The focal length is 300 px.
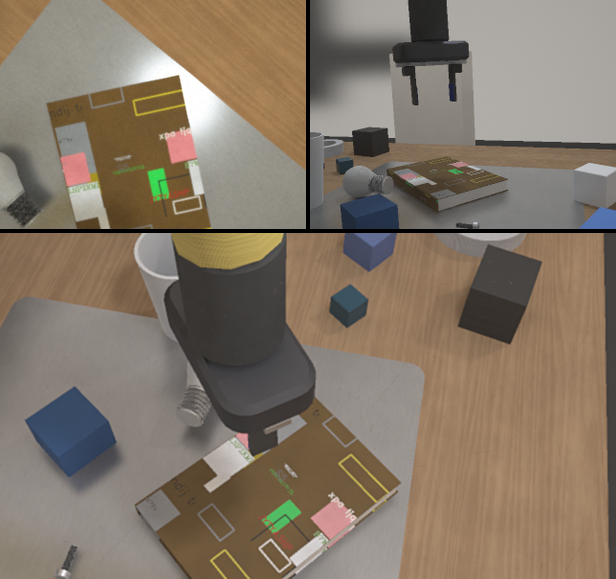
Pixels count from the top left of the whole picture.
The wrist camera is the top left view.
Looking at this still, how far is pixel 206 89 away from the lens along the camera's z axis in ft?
0.963

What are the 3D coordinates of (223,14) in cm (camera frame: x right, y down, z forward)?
(6.6, -9.3, 29.3)

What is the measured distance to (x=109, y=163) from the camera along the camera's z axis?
0.271 m

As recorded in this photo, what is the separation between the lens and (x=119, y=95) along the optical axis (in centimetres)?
27.0

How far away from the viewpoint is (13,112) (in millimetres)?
281

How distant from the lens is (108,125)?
27.0 cm

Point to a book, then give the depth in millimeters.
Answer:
[132, 179], 273 millimeters

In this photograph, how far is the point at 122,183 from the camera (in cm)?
27.2

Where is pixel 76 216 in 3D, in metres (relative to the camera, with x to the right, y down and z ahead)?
(-0.071, 0.093, 0.270)

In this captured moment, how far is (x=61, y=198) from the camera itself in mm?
286

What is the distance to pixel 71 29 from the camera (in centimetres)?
28.3
